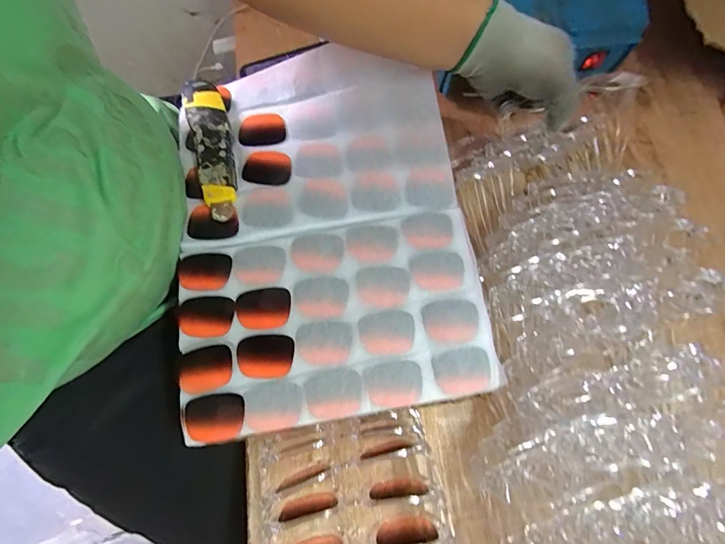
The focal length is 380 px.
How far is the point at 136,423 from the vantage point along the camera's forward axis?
14.81 inches

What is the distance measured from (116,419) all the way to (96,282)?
175 mm

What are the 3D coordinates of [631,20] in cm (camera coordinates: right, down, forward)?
(30.8, -28.8, 43.3)

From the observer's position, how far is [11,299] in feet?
0.802

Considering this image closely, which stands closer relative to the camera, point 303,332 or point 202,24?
point 303,332

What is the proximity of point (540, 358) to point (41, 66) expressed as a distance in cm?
44.6

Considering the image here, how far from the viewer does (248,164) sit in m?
0.380

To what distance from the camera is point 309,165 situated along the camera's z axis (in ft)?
1.253

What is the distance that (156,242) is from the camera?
0.313 meters

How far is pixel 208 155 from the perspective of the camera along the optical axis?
1.203 feet

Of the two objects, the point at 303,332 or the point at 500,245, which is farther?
the point at 500,245

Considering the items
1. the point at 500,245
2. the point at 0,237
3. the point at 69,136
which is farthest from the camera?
the point at 500,245

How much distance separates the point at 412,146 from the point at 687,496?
357 mm

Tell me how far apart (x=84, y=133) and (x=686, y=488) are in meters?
0.501

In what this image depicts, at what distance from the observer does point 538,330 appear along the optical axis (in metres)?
0.364

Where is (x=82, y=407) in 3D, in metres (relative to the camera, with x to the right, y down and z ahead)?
(-0.271, 0.131, 0.365)

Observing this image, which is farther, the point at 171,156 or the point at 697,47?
the point at 697,47

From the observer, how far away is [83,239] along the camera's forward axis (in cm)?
26.7

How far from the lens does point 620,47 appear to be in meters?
0.451

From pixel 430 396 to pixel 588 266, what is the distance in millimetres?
200

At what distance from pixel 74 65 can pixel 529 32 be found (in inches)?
13.52

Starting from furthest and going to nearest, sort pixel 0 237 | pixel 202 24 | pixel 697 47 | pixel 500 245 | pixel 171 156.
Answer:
pixel 202 24 → pixel 697 47 → pixel 500 245 → pixel 171 156 → pixel 0 237

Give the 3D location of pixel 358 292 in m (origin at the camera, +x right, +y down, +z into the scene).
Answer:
(-0.003, 0.018, 0.336)
